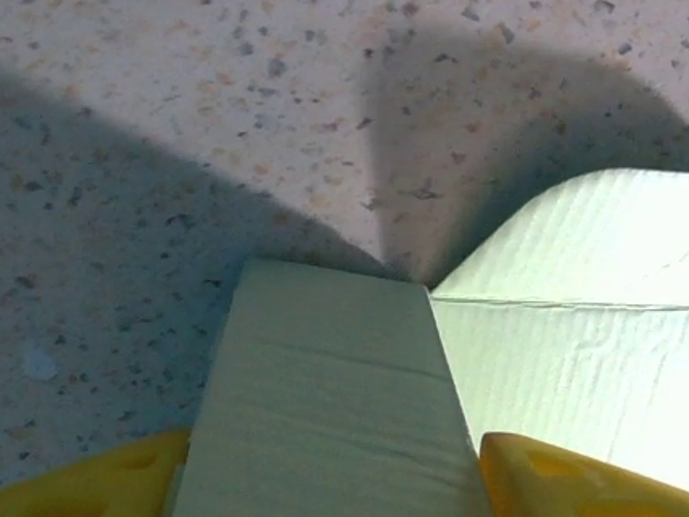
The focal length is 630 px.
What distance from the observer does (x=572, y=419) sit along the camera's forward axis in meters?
0.168

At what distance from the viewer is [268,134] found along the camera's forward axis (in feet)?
0.420

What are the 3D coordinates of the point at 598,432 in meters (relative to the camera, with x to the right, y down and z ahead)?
(0.068, 0.047, 0.171)

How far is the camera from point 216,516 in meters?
0.070

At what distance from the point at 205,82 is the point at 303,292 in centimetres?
4.6

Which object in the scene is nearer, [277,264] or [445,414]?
[445,414]

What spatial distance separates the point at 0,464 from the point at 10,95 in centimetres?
8.6

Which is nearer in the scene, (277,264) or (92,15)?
(92,15)

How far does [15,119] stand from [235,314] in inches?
2.28

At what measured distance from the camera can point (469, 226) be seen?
0.469 ft

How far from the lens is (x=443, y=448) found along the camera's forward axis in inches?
3.51

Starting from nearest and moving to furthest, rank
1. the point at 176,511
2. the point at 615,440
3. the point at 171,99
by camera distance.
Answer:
the point at 176,511 → the point at 171,99 → the point at 615,440

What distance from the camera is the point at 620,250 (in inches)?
5.78

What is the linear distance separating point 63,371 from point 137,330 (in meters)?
0.019

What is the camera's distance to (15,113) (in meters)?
0.118

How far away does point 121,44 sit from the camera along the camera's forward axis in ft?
0.384

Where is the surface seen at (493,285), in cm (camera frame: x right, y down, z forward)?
(3.5, 0.6, 14.6)

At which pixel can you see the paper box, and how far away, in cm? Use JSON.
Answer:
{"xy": [322, 464], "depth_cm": 8.1}
